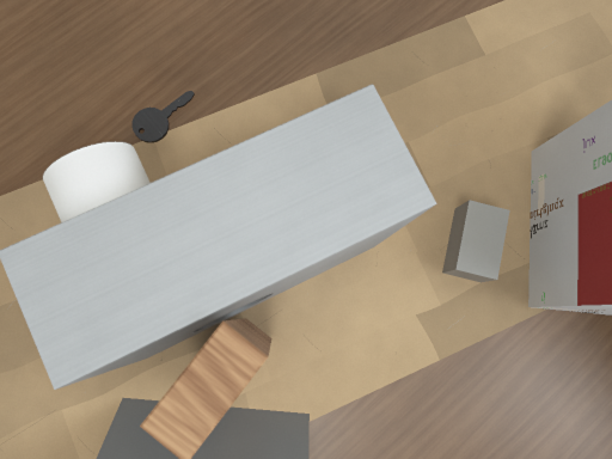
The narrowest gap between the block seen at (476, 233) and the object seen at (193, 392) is 0.12 m.
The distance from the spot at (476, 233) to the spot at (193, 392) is 0.21 m.
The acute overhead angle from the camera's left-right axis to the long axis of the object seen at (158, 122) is 58 deg.
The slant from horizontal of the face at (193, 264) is 0 deg.
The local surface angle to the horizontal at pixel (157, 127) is 0 deg.
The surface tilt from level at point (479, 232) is 0 deg.
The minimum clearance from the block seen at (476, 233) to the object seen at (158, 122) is 0.20 m.
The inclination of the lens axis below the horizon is 80 deg.
